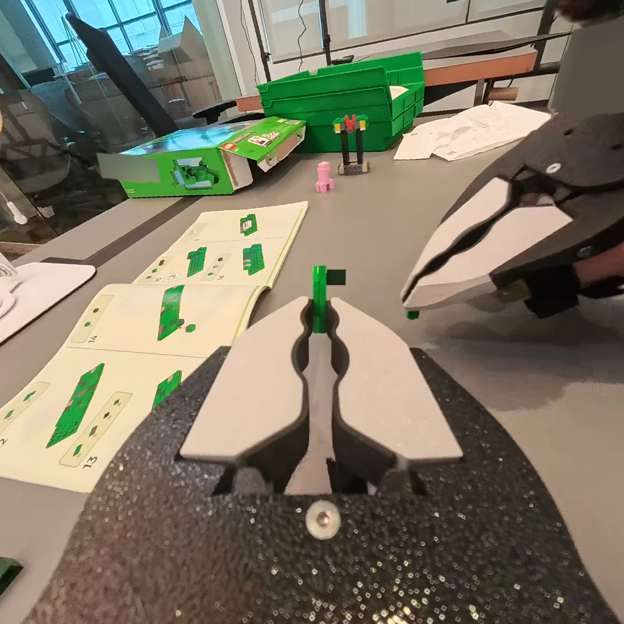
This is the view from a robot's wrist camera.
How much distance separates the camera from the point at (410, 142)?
20.8 in from the camera.
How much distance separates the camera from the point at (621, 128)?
5.1 in from the camera.
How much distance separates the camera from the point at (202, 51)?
137.1 in from the camera.
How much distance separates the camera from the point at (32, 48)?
149.7 in from the camera.
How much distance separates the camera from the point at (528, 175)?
6.3 in from the camera.
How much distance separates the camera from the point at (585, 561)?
4.4 in from the camera.
